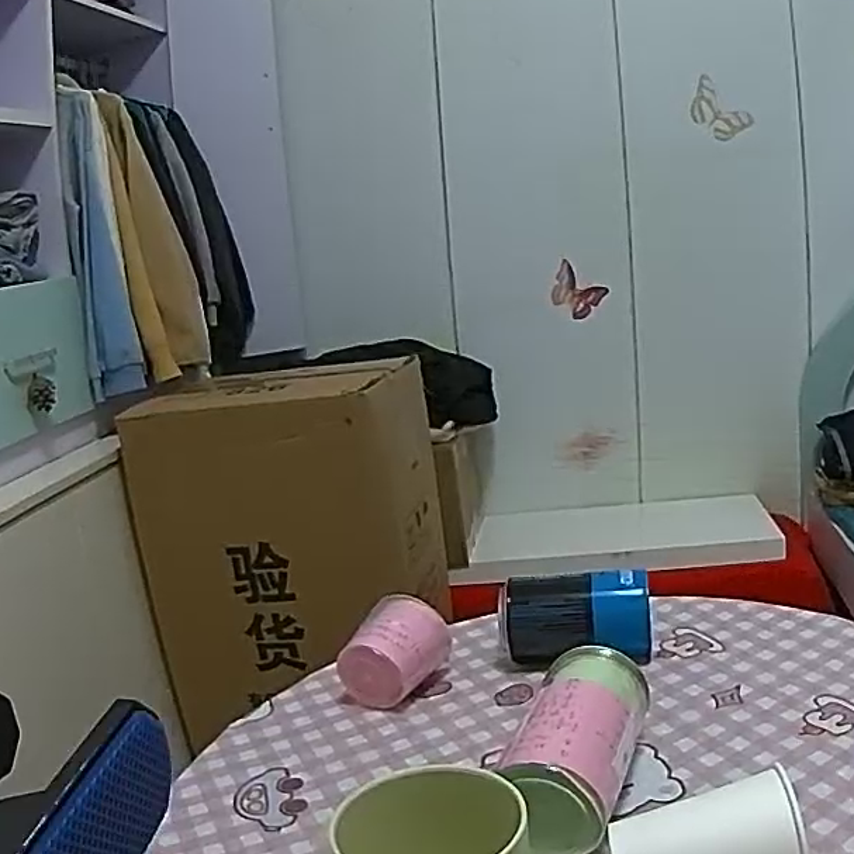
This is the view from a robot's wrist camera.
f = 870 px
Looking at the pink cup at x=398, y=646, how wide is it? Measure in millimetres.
62 millimetres

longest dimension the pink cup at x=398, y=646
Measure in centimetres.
9.1 centimetres

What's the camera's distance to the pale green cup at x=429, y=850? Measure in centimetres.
35.6 centimetres

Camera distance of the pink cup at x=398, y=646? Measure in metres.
0.609 metres

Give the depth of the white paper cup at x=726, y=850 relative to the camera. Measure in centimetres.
35.6 centimetres

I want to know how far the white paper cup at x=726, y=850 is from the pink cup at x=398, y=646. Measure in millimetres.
311 millimetres

